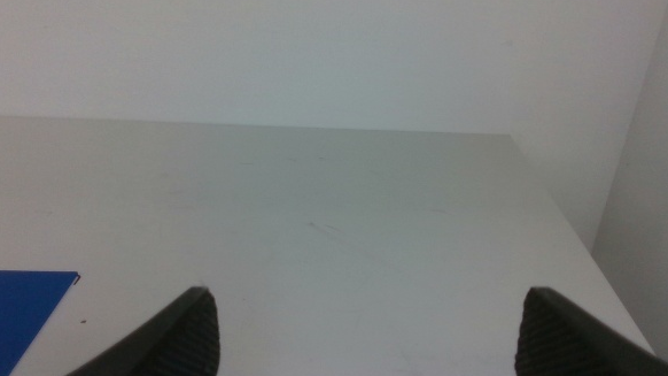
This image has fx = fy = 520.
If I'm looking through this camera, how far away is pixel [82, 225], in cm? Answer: Its depth is about 44.6 centimeters.
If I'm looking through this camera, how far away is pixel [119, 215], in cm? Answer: Its depth is about 46.2 centimeters.
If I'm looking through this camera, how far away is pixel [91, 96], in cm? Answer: Its depth is about 63.5 centimeters.
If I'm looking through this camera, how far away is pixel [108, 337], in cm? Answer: Its depth is about 33.7 centimeters.
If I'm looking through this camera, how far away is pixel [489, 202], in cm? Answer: Its depth is about 50.5 centimeters.
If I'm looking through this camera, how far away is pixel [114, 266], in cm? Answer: Its depth is about 40.0 centimeters.
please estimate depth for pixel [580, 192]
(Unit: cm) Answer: Maybe 70.0 centimeters.
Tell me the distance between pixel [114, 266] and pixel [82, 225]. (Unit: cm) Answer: approx 7.1 centimeters
